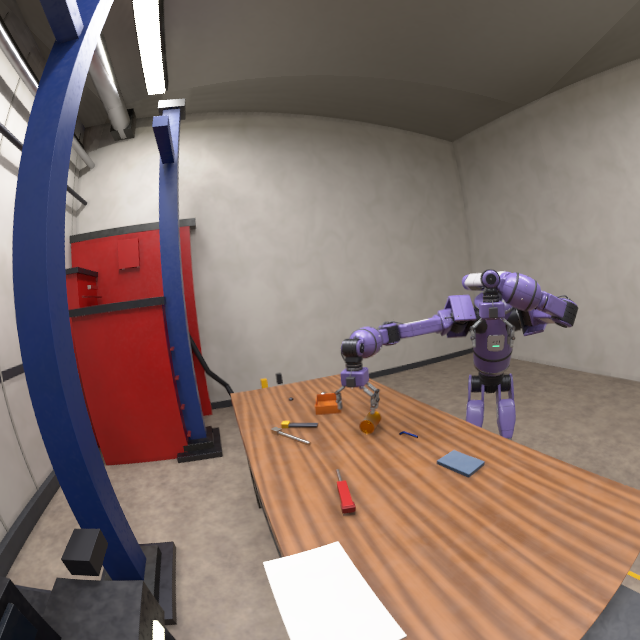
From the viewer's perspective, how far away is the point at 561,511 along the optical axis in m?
0.50

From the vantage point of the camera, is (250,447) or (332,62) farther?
(332,62)

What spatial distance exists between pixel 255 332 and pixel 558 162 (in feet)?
16.56

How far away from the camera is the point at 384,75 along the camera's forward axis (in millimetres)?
3102

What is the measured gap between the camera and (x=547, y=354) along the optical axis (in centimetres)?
395.9

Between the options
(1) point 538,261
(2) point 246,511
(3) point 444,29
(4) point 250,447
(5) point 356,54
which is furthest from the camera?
(1) point 538,261

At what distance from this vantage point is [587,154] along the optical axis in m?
2.70

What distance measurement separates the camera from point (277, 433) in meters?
1.22

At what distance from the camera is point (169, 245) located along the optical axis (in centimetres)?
254.3

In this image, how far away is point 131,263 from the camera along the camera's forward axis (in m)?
3.20

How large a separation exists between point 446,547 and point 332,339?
12.859ft

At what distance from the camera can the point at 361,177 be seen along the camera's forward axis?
14.600 ft

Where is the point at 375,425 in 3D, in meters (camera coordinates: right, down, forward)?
(0.218, 0.414, 1.162)

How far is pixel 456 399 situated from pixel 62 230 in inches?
153.04

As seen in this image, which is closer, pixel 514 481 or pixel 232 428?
pixel 514 481

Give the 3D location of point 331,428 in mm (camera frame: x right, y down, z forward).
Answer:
(48, 454, 1249)

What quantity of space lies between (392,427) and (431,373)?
3691 millimetres

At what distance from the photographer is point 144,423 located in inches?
95.86

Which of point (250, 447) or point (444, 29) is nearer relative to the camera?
point (250, 447)

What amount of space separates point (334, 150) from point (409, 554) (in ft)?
15.95

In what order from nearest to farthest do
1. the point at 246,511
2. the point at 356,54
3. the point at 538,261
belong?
the point at 246,511 → the point at 356,54 → the point at 538,261

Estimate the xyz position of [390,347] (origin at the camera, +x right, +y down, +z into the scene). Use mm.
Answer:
(1104, 431, 4783)

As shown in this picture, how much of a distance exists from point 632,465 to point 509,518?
2.11 m
